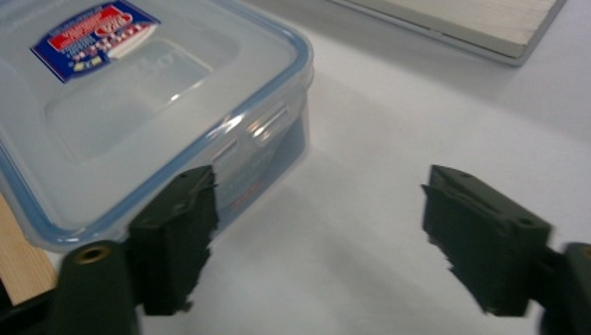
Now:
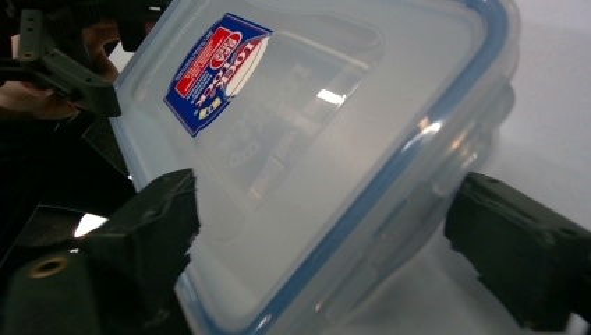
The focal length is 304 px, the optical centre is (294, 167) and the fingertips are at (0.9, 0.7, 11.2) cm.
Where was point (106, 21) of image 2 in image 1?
out of view
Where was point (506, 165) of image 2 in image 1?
[312, 162]
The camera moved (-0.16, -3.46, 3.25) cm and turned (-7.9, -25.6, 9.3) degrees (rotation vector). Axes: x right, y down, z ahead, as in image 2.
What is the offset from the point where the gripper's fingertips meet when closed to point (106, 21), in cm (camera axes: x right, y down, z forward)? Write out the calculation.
In image 1: out of view, so can't triangulate
Estimated depth ≈ 21.8 cm
Right of the camera ≈ -13.7 cm
Down from the camera ≈ -10.5 cm
From the fingertips = (right, down, depth) - fingertips = (-13.7, -10.5, 21.8) - (0.9, 0.7, 11.2) = (-14.6, -11.2, 10.6) cm
If I closed now, would that point be between the fingertips? no
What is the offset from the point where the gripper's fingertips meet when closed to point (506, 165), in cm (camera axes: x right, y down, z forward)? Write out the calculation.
In image 1: (312, 162)
Lens distortion: small
With the camera's turn undone = (312, 162) rotated by (7.9, 25.6, -9.3) degrees = (458, 100)
Disparity in y = 100 - 165 = -65 px
Pixels from centre = 100 - 167 = -67 px
Depth = (focal length × move down - pixels from centre × move ahead) / disparity = (304 × (-3.46) - (-67) × 3.25) / (-65) = (-1051.84 - (-217.75)) / (-65) = -834.09 / (-65) = 12.8 cm
Right of the camera = (x - centre x) × depth / focal length = (506 - 294) × 12.8 / 304 = 8.9 cm
Down from the camera = (y - centre y) × depth / focal length = (165 - 167) × 12.8 / 304 = -0.1 cm
From the fingertips = (right, down, depth) - fingertips = (8.9, -0.1, 12.8) - (0.9, 0.7, 11.2) = (8.0, -0.8, 1.6) cm
If I closed now, would that point be between the fingertips? no
